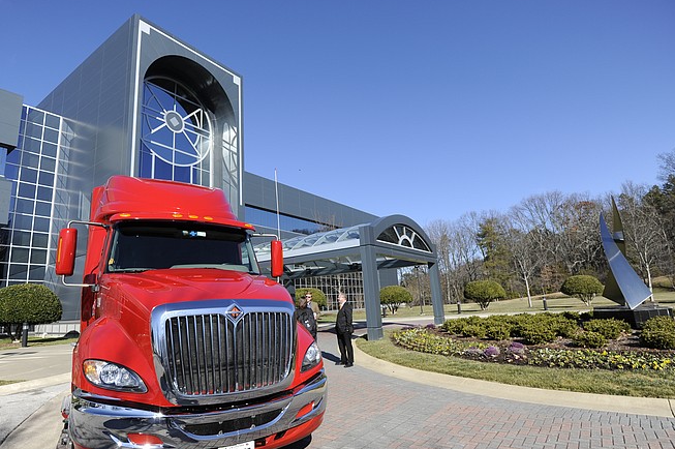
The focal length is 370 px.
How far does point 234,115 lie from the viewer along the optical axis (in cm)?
2812

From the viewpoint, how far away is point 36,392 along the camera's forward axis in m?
7.75

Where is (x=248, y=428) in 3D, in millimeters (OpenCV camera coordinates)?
(-709, 1614, 2868)

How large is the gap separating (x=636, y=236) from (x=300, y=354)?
1927 inches

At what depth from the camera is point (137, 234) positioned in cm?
437

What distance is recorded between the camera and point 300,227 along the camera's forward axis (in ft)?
149

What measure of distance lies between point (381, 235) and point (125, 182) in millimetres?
11434

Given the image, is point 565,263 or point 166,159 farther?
point 565,263

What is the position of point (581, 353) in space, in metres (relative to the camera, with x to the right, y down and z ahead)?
(5.43, 2.89, 8.63)

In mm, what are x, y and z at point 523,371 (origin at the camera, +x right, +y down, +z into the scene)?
(3761, 3005, 7769)

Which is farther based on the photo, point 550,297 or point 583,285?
point 550,297

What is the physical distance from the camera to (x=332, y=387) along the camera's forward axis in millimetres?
7593

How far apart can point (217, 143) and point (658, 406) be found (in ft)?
92.3

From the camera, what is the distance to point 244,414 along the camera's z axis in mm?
2855

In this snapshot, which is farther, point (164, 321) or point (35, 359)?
point (35, 359)

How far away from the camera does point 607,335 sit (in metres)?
10.0

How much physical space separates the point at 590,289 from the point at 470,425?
27923 mm

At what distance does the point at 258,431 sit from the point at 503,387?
5581 millimetres

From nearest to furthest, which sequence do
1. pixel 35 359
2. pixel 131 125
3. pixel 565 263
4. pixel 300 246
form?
1. pixel 35 359
2. pixel 300 246
3. pixel 131 125
4. pixel 565 263

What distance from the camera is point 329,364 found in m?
10.4

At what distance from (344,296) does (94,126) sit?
74.1 ft

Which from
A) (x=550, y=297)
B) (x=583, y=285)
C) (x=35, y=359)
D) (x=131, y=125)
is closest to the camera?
(x=35, y=359)

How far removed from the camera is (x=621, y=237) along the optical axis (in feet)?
44.8
